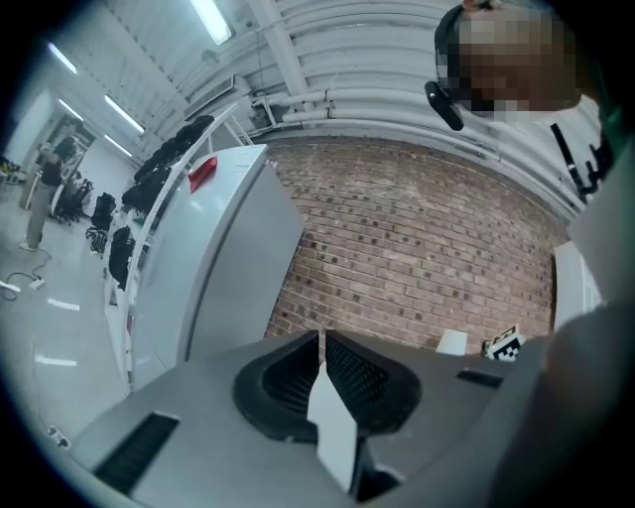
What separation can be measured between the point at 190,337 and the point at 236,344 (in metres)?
0.271

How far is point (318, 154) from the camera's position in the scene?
1.217 m

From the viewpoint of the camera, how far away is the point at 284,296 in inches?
36.04

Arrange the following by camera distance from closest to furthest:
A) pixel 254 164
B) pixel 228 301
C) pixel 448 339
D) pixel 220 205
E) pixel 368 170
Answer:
1. pixel 220 205
2. pixel 254 164
3. pixel 228 301
4. pixel 448 339
5. pixel 368 170

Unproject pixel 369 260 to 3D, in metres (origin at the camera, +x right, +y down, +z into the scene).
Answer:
(0.293, 0.037, 0.851)

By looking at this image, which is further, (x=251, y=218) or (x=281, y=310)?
(x=281, y=310)

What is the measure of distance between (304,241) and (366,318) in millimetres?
614

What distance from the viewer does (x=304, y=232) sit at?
1.009m

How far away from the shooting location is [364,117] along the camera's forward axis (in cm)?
95.6

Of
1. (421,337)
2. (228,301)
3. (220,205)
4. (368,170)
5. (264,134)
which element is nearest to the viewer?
(220,205)

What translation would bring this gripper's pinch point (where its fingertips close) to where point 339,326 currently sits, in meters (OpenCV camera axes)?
(0.105, 0.356, 0.676)

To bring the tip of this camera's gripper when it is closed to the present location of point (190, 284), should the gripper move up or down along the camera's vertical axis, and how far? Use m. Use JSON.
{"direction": "down", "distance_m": 0.032}

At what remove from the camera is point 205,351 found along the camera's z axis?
0.418 m

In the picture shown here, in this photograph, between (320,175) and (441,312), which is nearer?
(441,312)

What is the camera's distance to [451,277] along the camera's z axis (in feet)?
2.290

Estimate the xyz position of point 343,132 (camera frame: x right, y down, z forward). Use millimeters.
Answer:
(242, -1226, 1249)

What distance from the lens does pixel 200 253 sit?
1.193ft

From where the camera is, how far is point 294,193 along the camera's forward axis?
3.724 ft

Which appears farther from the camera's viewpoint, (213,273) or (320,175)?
(320,175)

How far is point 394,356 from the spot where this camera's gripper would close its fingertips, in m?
0.058

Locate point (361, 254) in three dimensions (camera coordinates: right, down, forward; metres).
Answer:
(0.251, 0.002, 0.872)

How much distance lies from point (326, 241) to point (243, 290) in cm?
57.3

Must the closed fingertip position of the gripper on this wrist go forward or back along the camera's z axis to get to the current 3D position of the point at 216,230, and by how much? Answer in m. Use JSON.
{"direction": "forward", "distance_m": 0.271}

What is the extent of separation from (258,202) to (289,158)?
1.077 metres

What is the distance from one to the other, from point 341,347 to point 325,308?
796 mm

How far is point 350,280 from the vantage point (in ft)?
2.775

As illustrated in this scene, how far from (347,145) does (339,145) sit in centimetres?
7.5
